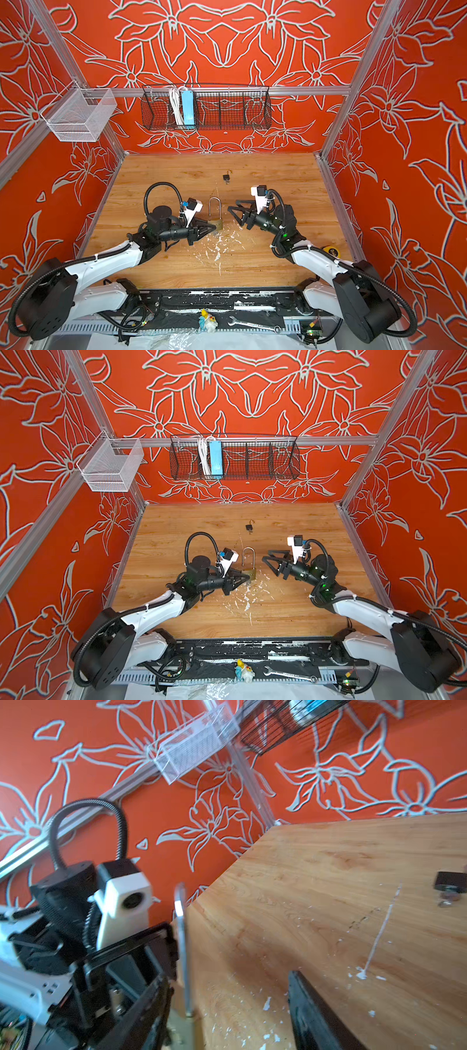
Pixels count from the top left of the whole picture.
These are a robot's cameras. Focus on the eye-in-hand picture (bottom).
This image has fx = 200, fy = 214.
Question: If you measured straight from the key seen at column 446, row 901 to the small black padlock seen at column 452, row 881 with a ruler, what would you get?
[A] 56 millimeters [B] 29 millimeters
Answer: B

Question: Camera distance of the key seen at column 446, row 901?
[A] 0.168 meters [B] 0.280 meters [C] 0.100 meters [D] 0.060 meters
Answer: B

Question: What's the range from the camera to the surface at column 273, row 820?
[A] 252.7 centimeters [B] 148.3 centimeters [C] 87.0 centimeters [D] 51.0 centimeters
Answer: C

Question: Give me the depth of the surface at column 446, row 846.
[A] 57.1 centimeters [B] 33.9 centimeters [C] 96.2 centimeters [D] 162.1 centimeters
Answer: B

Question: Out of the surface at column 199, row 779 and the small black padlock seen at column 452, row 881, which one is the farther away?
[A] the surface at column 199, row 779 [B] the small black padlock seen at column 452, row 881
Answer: A

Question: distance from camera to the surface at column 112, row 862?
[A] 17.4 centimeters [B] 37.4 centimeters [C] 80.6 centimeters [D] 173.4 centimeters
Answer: A

